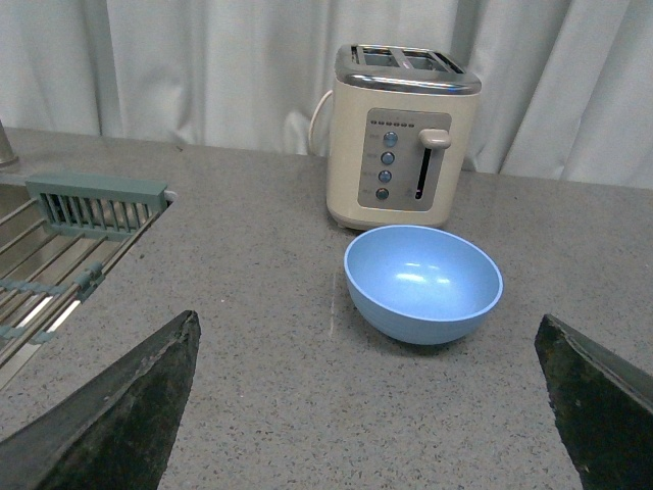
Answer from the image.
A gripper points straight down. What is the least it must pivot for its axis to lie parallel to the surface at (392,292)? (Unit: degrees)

roughly 76 deg

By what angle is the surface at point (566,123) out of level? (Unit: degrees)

roughly 84 deg

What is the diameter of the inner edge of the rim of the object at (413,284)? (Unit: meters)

roughly 0.136 metres

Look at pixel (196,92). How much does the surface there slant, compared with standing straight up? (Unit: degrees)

roughly 2 deg

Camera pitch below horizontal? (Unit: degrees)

roughly 32 deg

